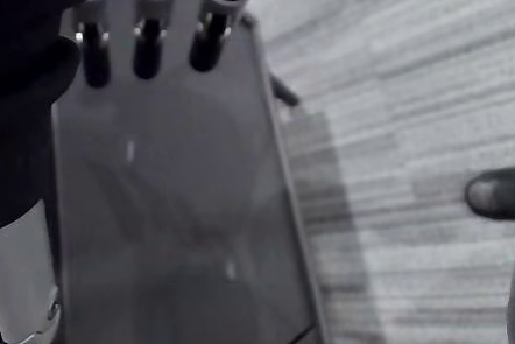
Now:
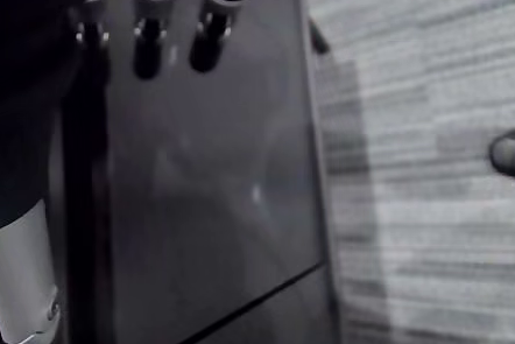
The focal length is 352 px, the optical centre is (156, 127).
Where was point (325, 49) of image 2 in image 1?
[295, 102]
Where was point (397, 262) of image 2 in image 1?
[393, 312]
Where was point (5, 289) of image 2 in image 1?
on the gripper
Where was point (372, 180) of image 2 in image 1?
[356, 227]
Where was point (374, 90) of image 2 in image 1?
[346, 138]
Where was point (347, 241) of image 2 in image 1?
[341, 292]
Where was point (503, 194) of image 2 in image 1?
[484, 235]
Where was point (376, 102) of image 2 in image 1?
[350, 150]
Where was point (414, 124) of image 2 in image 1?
[389, 170]
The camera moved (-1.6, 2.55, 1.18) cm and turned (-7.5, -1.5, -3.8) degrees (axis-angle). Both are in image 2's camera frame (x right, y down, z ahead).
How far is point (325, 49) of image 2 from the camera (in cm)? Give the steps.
In image 1: (295, 102)
Lens distortion: small
Without the rotation = (295, 102) rotated by (7.5, 1.5, 3.8) degrees = (311, 64)
Parallax in y = 64 - 49 = 15 px
Pixels from centre = 64 - 127 = -63 px
Depth = (focal length · move down - pixels from centre · move ahead) / parallax = (352 · 2.55 - (-63) · 1.18) / 15 = (897.6 - (-74.34)) / 15 = 971.94 / 15 = 64.8 cm
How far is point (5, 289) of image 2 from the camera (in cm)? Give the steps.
In image 1: it moves with the camera, so can't triangulate
Depth by eye ≈ 7.4 cm
